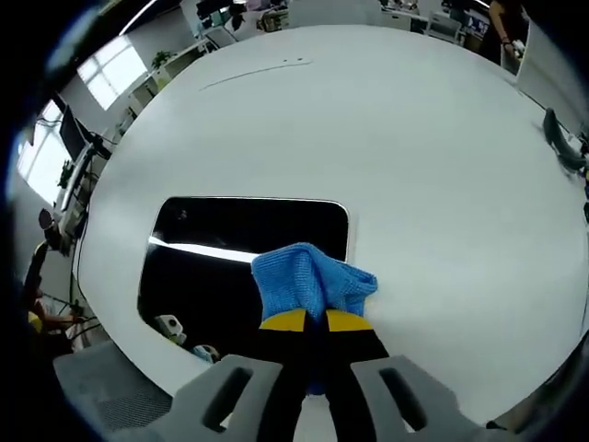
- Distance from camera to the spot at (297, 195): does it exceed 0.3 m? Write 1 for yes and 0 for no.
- 0
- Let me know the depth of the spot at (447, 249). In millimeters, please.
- From where the picture was taken, the spot at (447, 249) is about 131 mm away.
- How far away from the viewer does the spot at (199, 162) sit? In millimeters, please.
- The spot at (199, 162) has a depth from the camera of 218 mm.
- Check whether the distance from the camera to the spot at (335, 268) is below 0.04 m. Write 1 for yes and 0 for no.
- 0
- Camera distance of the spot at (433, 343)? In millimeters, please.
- The depth of the spot at (433, 343) is 106 mm.
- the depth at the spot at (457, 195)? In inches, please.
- The distance from the camera to the spot at (457, 195) is 5.7 in.
